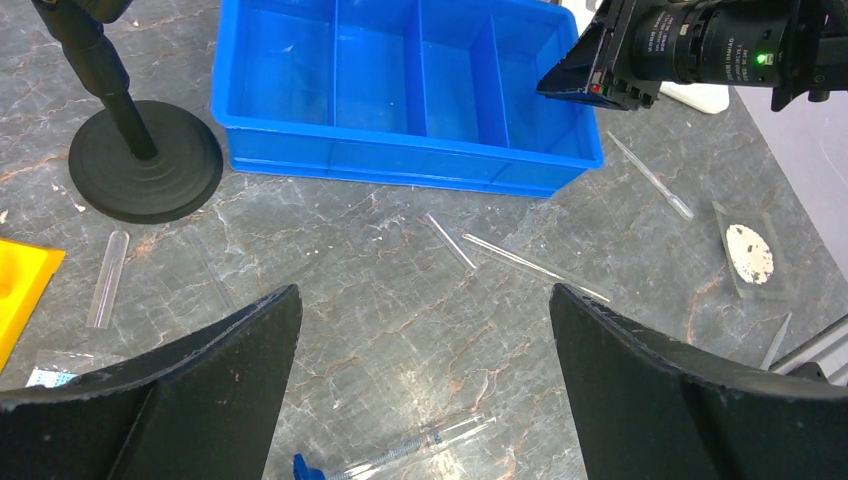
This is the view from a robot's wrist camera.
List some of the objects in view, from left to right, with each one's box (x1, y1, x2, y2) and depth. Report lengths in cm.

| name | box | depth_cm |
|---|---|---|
| yellow plastic tray | [0, 239, 65, 371] | 30.3 |
| black round stand | [68, 101, 223, 224] | 35.8 |
| white plastic object | [86, 230, 129, 329] | 32.1 |
| blue divided tray | [212, 0, 602, 197] | 47.8 |
| white plastic object | [327, 412, 496, 480] | 36.7 |
| clear plastic bag | [713, 202, 794, 300] | 56.8 |

